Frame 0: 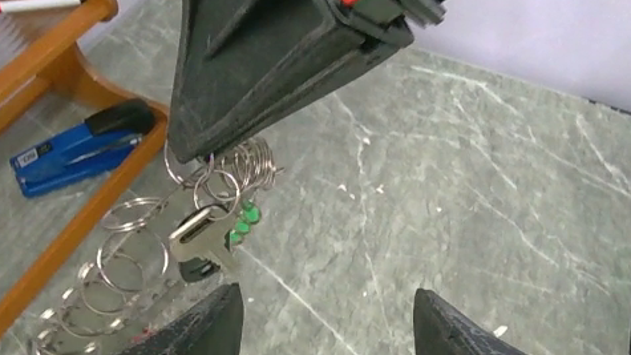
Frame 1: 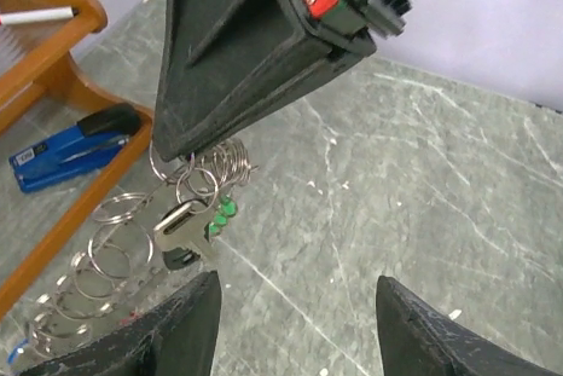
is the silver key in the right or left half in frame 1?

left

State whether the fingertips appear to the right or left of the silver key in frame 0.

right

